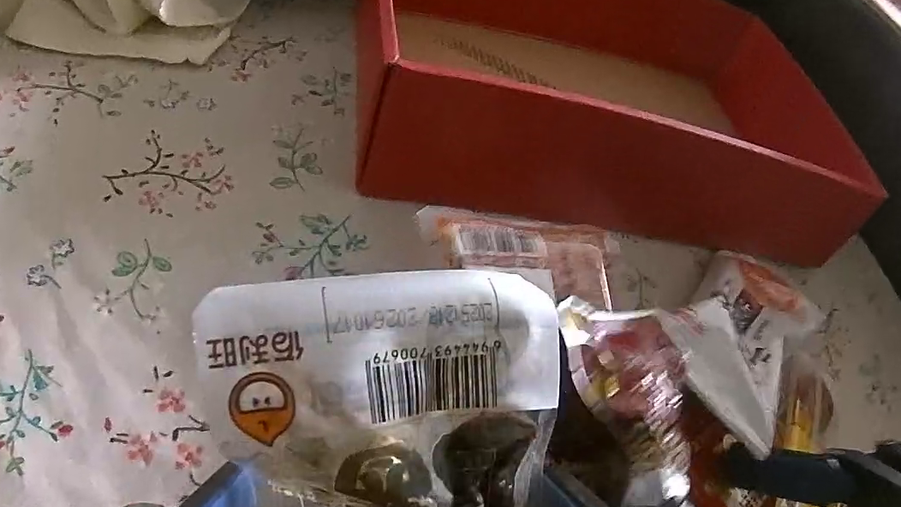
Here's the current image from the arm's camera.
Input: Is the red box located at (x=504, y=141) located up or down from the white barcode label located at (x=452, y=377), as seen in the picture? Return JSON.
Output: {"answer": "up"}
Input: When the red box located at (x=504, y=141) is the comparison point, does the white barcode label sit closer to the camera or farther from it? Return JSON.
Output: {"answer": "closer"}
Input: Is the white barcode label under 3 centimeters wide? Return JSON.
Output: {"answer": true}
